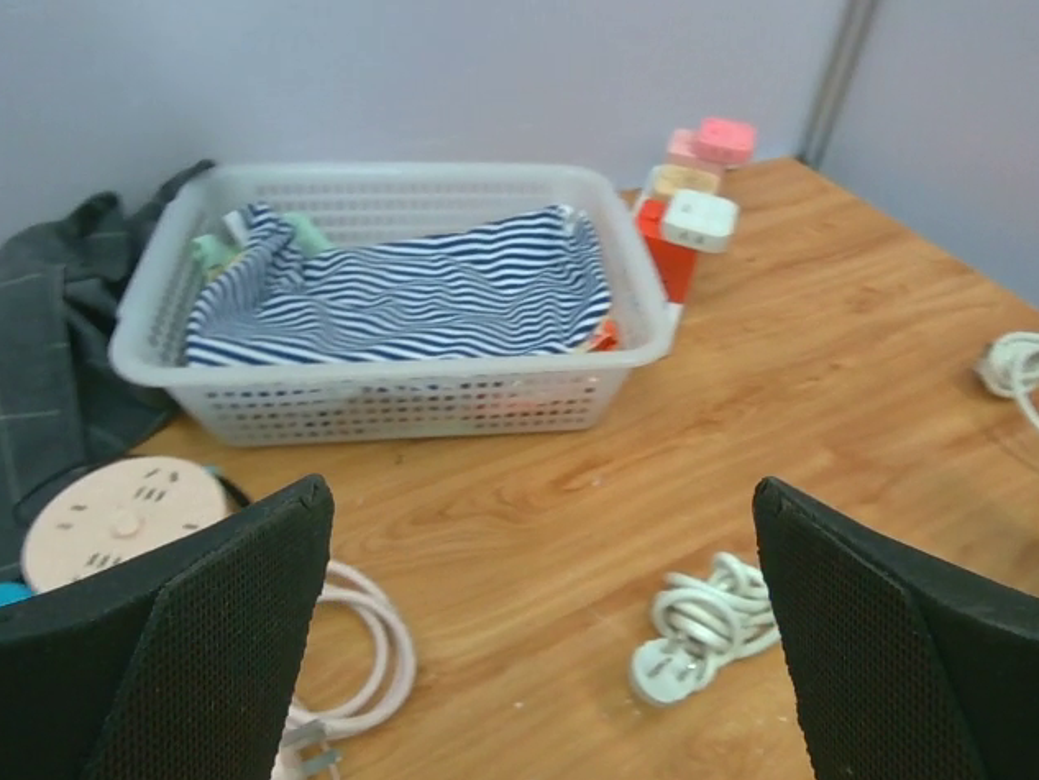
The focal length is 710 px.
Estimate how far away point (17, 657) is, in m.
0.063
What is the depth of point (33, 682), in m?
0.065
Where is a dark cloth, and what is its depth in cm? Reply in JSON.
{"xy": [5, 409], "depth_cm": 44.8}
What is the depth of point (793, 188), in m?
0.855
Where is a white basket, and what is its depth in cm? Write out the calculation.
Location: (363, 401)
Edge pixels: (121, 308), (664, 296)
Span in the image = √((664 - 121)² + (308 - 296)²) = 543 px
True span ≈ 35.2 cm
Distance from the camera = focal length · true span / span in the image = 710 · 35.2 / 543 = 46.0 cm
